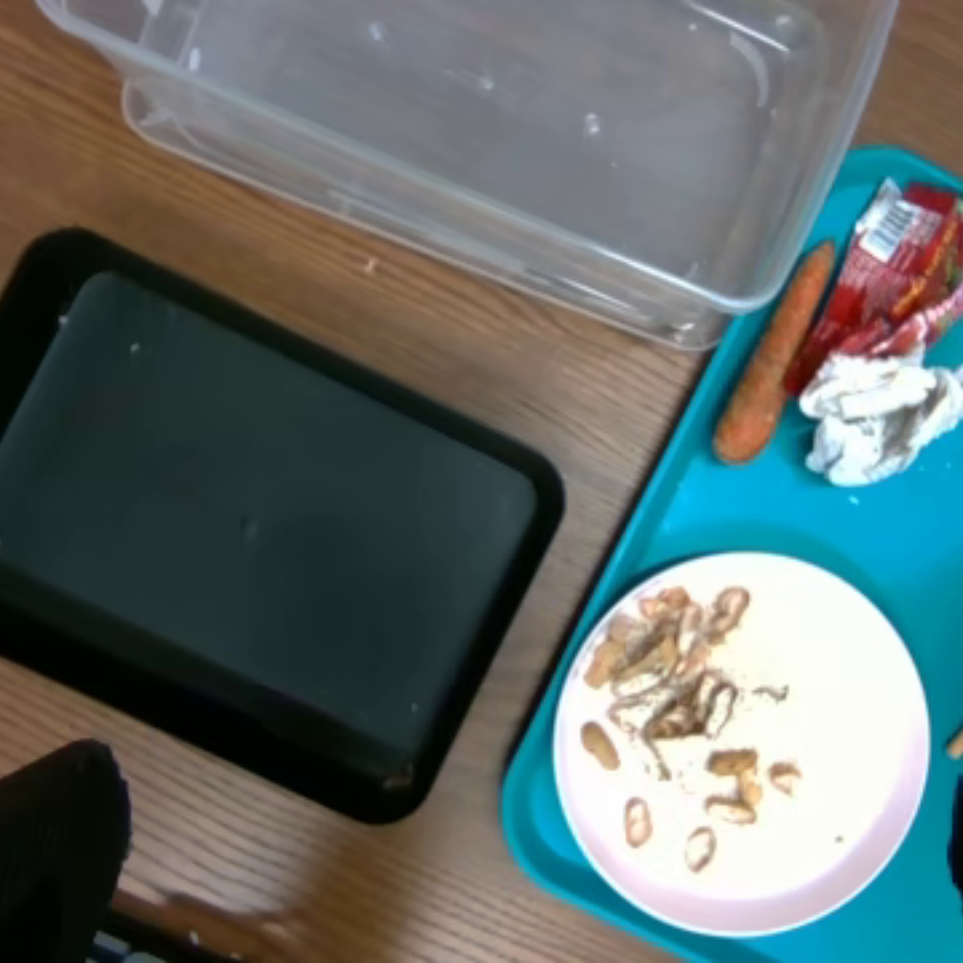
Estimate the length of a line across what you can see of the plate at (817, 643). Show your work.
Actual span ≈ 18.4 cm
Opposite edges: (555, 744), (926, 744)
Apparent span = 926 - 555 = 371 px
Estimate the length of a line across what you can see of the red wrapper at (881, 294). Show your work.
Actual span ≈ 5.8 cm
Opposite edges: (841, 276), (948, 326)
Apparent span = √((948 - 841)² + (326 - 276)²) = 118 px
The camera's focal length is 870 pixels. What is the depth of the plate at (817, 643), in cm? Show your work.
Distance from the camera = focal length · actual span / apparent span = 870 · 18.4 / 371 = 43.1 cm
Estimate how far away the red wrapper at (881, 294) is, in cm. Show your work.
Distance from the camera = focal length · actual span / apparent span = 870 · 5.8 / 118 = 42.8 cm
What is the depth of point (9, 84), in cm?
42.1
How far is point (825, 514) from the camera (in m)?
0.447
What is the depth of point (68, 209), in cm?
42.2
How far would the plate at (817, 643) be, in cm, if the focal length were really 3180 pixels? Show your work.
Distance from the camera = focal length · actual span / apparent span = 3180 · 18.4 / 371 = 157.7 cm
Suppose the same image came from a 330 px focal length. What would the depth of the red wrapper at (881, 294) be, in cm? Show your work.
Distance from the camera = focal length · actual span / apparent span = 330 · 5.8 / 118 = 16.2 cm
